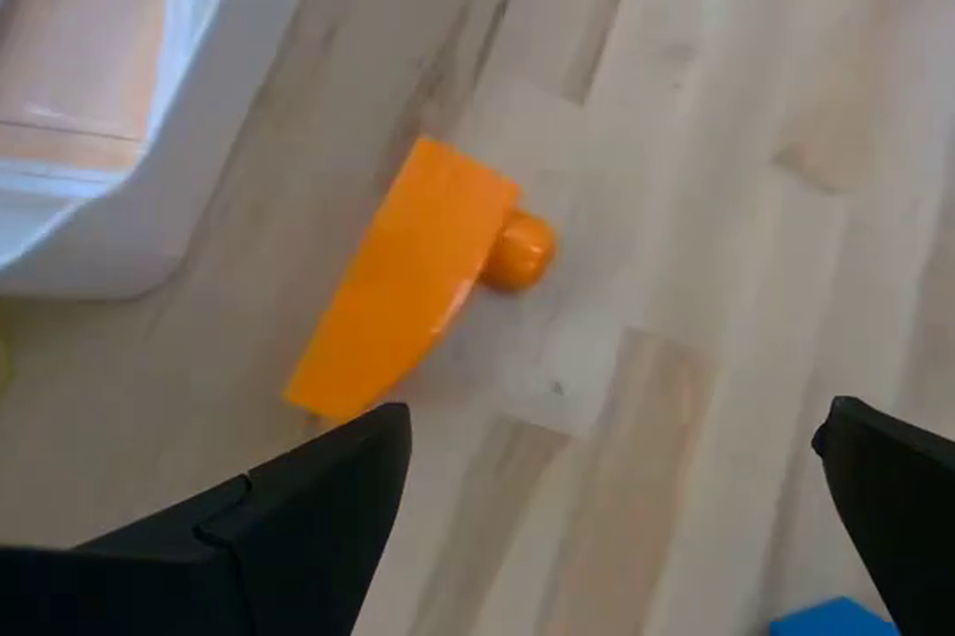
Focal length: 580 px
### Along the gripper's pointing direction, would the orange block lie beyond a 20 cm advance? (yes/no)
No

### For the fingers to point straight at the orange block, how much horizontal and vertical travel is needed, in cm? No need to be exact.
5 to the left; 2 up

